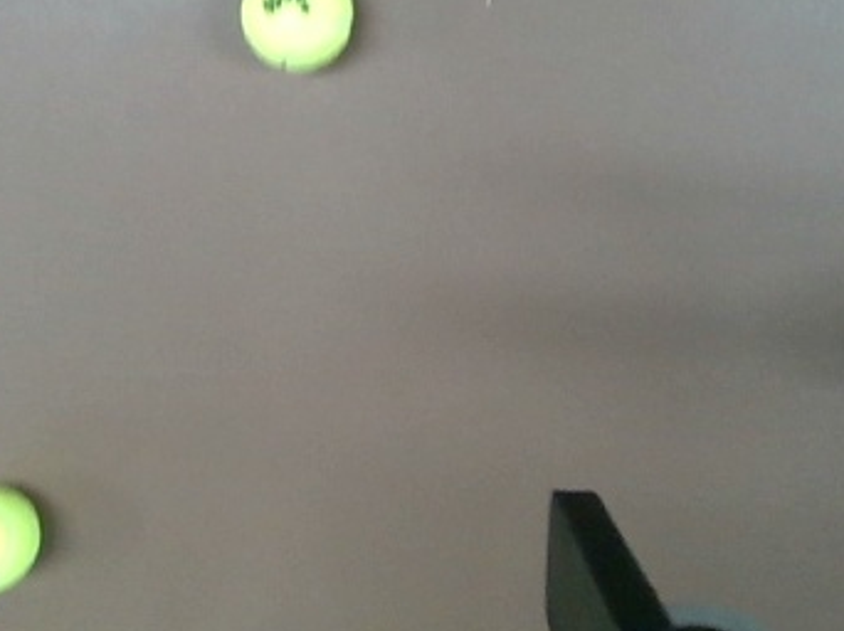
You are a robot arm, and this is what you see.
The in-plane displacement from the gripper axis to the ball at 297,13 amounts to 0.01 m to the left and 0.13 m up.
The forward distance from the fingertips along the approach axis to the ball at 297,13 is 0.42 m.
